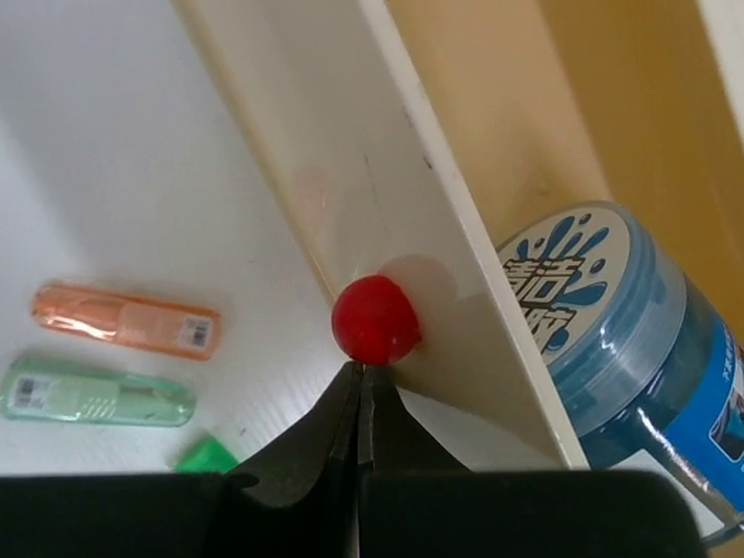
Please tell me the depth of the green highlighter near (x=44, y=388) as seen from the camera.
251 millimetres
What's the grasp width for the green highlighter near (x=44, y=388)?
25 millimetres
